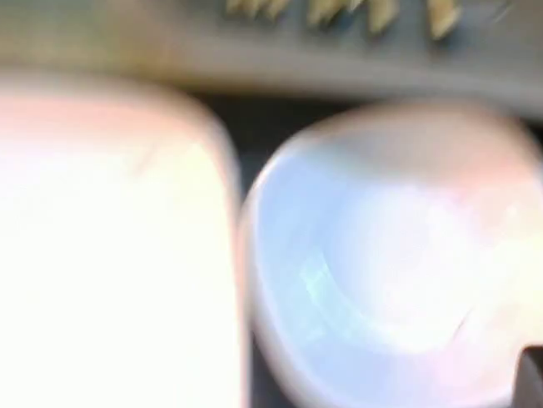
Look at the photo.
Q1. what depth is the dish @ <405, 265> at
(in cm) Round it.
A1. 32 cm

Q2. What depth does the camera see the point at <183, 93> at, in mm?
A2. 321 mm

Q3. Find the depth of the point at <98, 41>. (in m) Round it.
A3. 0.33 m

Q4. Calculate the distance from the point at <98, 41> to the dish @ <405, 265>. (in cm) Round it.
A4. 16 cm

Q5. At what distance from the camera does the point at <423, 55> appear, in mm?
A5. 330 mm

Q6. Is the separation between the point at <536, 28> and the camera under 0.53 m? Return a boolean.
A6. true

